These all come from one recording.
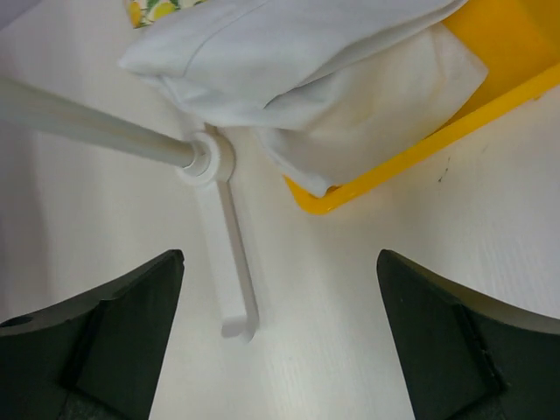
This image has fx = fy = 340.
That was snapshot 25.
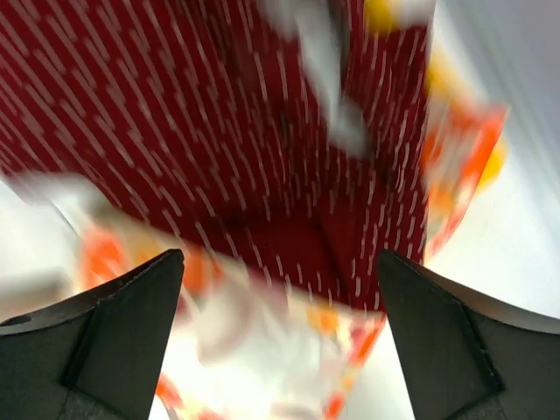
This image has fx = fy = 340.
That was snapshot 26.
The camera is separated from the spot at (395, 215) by 24 centimetres.
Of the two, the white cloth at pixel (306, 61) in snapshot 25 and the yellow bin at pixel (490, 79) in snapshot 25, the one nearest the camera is the white cloth.
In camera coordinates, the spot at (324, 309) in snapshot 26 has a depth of 22 centimetres.
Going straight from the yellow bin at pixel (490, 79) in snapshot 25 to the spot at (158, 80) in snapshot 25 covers 28 centimetres.
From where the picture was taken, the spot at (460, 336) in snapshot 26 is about 8 centimetres away.
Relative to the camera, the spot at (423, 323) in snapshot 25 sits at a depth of 10 centimetres.
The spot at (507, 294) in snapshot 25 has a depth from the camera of 28 centimetres.
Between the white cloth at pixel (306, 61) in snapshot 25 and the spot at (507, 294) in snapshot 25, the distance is 24 centimetres.
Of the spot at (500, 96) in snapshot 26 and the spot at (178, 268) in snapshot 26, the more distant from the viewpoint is the spot at (500, 96) in snapshot 26.
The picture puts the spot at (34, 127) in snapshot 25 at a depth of 20 centimetres.
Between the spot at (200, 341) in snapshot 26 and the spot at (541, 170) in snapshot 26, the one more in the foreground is the spot at (200, 341) in snapshot 26.
